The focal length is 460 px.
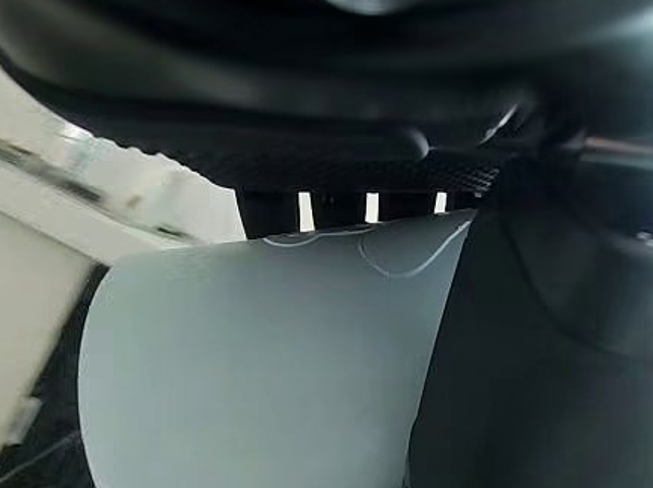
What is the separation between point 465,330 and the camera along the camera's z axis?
0.07 metres

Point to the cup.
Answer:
(263, 395)

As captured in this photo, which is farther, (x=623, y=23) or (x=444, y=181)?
(x=444, y=181)

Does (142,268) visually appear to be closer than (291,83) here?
No

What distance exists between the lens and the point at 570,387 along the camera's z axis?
5.6 cm

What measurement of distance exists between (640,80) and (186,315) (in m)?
0.09

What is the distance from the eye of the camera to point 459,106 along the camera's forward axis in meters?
0.06

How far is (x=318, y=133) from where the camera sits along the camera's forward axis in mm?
62

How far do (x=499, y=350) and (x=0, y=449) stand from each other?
0.70 meters

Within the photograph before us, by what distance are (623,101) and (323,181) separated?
54 millimetres

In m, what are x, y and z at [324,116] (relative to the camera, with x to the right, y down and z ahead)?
(0.000, -0.016, 0.059)

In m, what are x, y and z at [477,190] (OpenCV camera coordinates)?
(0.031, -0.011, 0.091)

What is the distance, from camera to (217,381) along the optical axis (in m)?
0.09

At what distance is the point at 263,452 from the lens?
0.298 feet

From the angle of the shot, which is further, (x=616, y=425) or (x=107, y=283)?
(x=107, y=283)

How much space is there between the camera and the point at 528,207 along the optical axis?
0.06m

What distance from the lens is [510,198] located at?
61 millimetres
